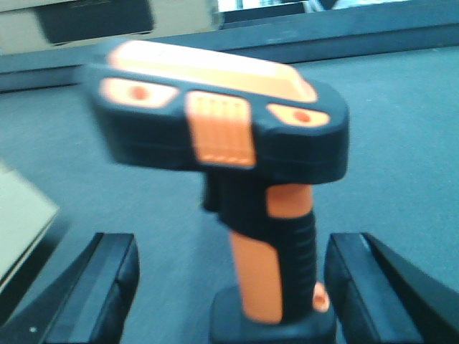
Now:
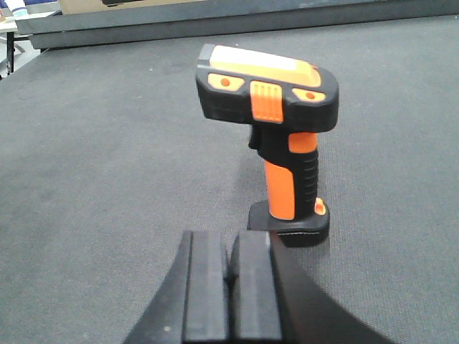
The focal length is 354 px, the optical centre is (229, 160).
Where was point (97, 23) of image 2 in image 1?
[40, 63]
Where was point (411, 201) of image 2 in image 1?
hidden
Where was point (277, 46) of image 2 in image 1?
hidden
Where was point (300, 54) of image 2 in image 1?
hidden
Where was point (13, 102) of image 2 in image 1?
out of view
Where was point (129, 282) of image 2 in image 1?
out of view
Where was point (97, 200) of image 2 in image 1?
out of view
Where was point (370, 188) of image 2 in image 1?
hidden
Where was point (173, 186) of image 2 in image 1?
hidden
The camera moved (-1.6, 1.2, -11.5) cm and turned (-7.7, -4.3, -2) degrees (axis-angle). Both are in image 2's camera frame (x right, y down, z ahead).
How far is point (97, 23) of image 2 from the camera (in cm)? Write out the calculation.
Same point in image 1: (40, 63)
Lens distortion: small
With the camera's turn undone = (40, 63) rotated by (7.7, 4.3, 2) degrees = (69, 8)
Disparity in x = 69 − 97 = -28 px
Pixels from centre = 69 − 229 = -160 px
Depth = (focal length × move right − pixels from centre × move ahead) ÷ disparity = (354 × (-1.6) − (-160) × (-11.5)) ÷ (-28) = (-566.4 − 1840) ÷ (-28) = -2406.4 ÷ (-28) = 85.9 cm
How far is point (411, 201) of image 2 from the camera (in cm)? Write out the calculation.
Same point in image 1: hidden, so can't triangulate
Depth by eye ≈ 35.8 cm
